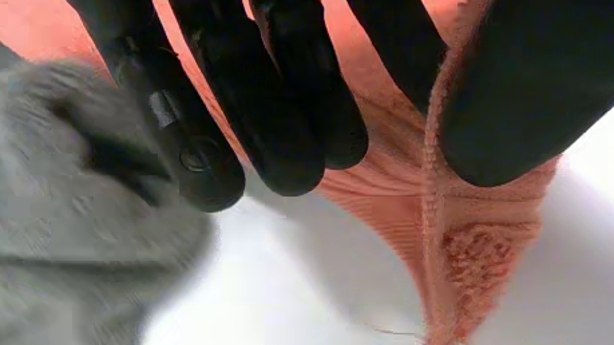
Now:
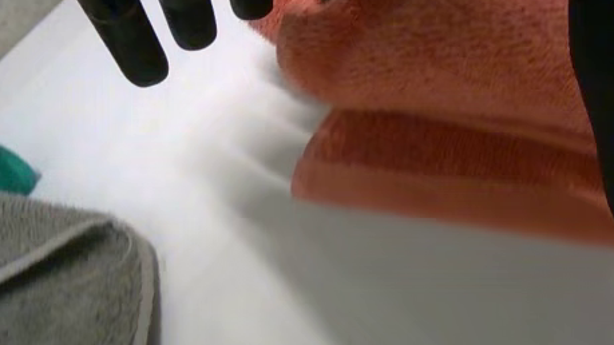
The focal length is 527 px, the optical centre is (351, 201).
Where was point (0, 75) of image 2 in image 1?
out of view
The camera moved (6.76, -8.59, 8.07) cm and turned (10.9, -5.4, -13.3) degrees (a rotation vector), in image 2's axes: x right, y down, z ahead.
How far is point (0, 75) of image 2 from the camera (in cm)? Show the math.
Same point in image 1: out of view, so can't triangulate
Estimated depth ~ 54.3 cm
